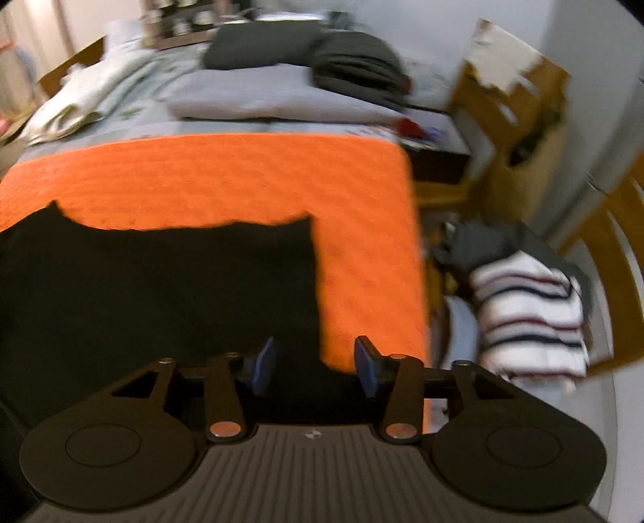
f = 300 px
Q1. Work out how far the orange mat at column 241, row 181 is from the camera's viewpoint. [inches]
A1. 11.8

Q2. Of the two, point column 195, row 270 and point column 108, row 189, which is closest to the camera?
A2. point column 195, row 270

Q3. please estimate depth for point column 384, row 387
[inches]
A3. 3.4

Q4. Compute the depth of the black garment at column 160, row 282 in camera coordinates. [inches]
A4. 8.5

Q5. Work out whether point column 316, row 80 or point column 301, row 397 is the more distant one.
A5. point column 316, row 80

